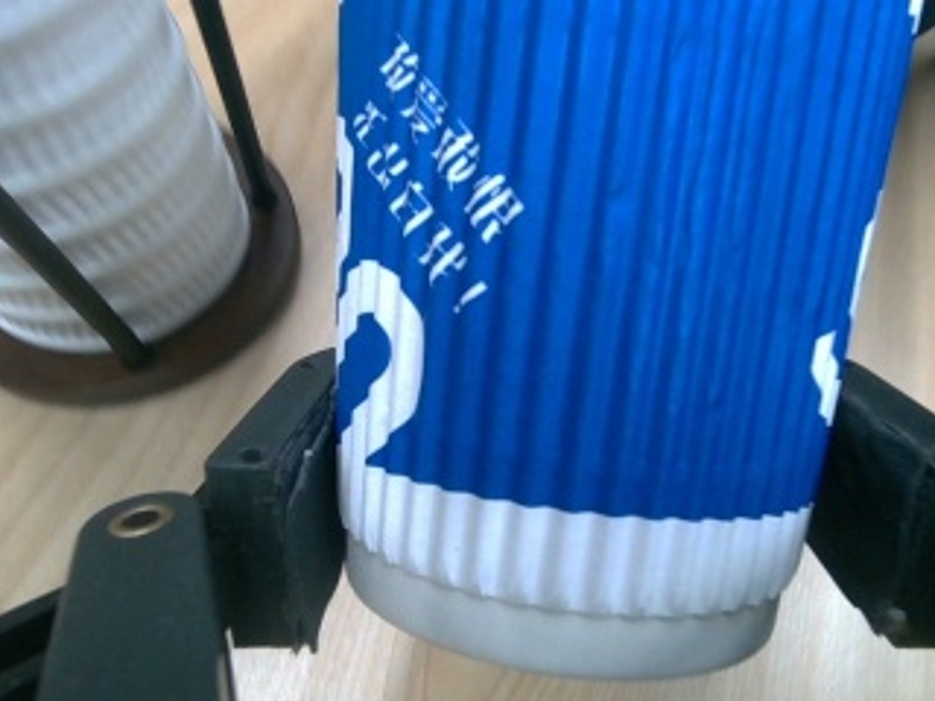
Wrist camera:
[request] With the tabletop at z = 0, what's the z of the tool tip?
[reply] 0.074 m
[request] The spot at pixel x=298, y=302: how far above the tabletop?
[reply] 0.000 m
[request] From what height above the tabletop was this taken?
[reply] 0.176 m
